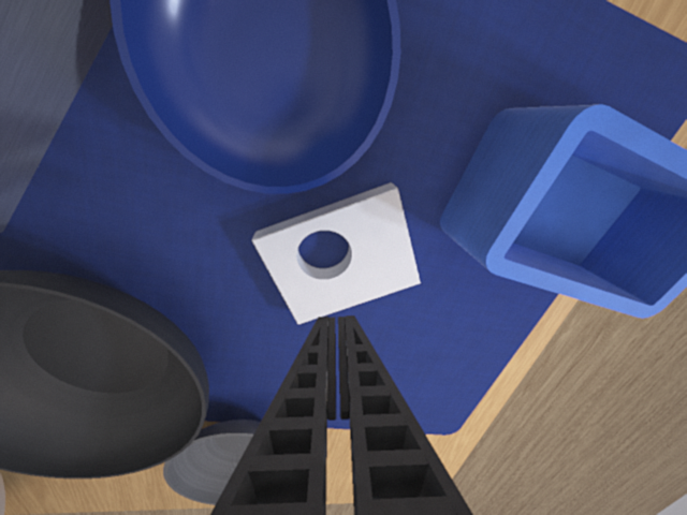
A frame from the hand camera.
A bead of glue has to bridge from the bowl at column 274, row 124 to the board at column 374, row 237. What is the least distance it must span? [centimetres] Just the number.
2

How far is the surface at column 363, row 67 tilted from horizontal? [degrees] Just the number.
44

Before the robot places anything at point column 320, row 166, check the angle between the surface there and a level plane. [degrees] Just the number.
59

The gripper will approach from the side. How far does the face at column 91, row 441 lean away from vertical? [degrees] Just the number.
39

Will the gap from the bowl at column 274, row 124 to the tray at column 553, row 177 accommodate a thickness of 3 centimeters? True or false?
true

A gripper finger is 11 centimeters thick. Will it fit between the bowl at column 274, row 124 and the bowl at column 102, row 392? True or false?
false

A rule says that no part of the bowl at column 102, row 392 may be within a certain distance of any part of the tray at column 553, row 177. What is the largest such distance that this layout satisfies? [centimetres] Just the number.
15

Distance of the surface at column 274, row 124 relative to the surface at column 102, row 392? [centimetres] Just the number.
21

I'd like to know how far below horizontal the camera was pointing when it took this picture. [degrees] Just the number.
62

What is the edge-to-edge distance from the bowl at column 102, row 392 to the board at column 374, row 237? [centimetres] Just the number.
5

